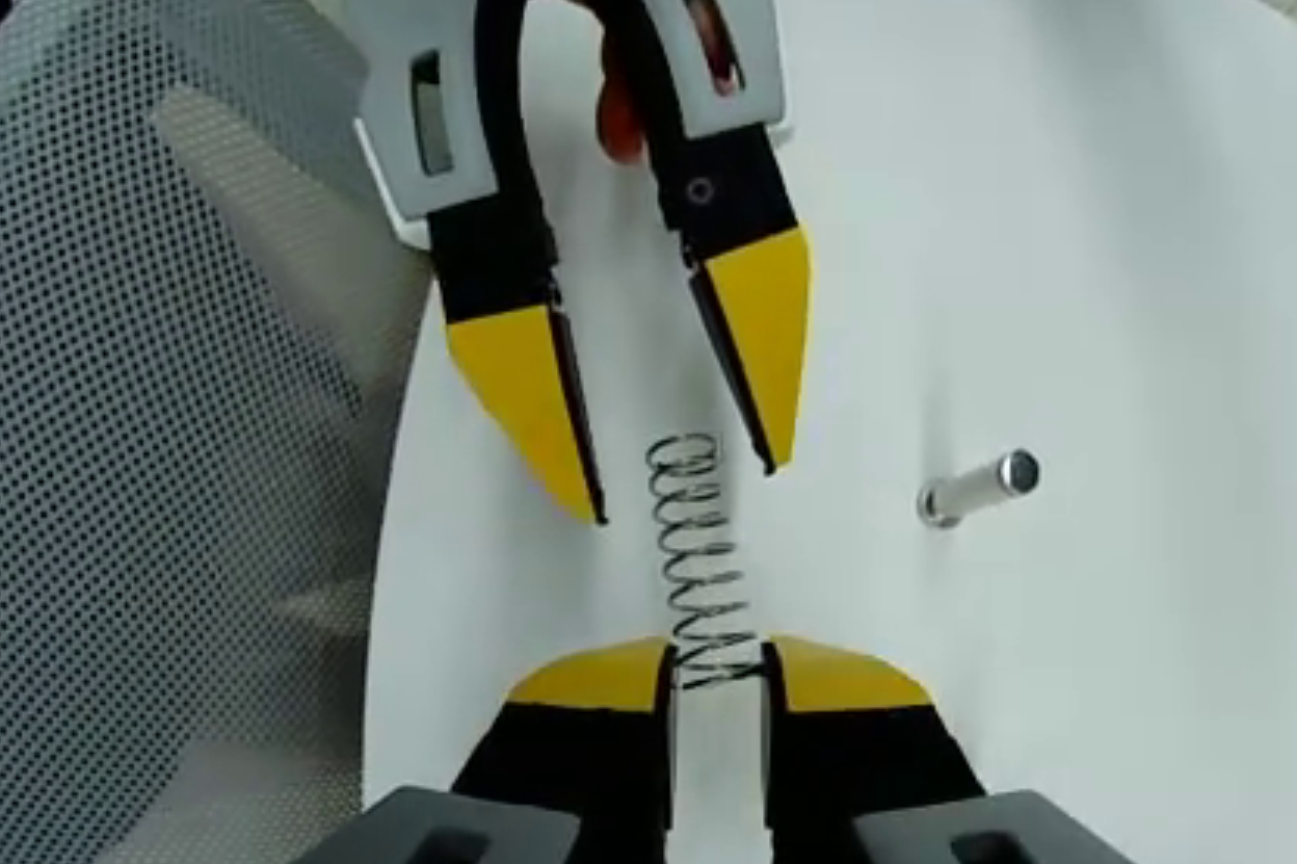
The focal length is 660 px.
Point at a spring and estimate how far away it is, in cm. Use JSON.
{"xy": [703, 584], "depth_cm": 19.3}
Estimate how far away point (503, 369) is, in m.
0.124
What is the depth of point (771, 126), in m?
0.123
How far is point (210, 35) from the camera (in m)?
0.151
